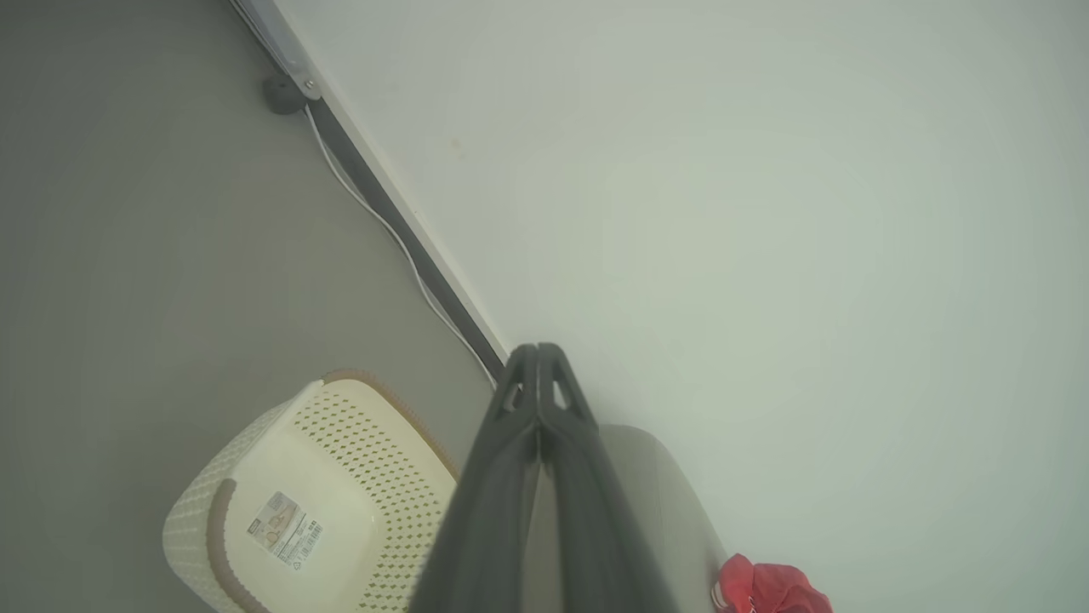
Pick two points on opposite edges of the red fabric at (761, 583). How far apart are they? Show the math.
True span ≈ 13.1 cm
Edges: (719, 583), (809, 583)
Span in pixels = 809 - 719 = 90 px
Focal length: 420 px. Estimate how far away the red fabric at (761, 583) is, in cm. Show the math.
Distance = focal length × true span / span in pixels = 420 × 13.1 / 90 = 61.1 cm
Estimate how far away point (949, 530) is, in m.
0.938
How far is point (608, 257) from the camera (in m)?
0.760
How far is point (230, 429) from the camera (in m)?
0.449
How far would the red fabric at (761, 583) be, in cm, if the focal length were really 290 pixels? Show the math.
Distance = focal length × true span / span in pixels = 290 × 13.1 / 90 = 42.2 cm
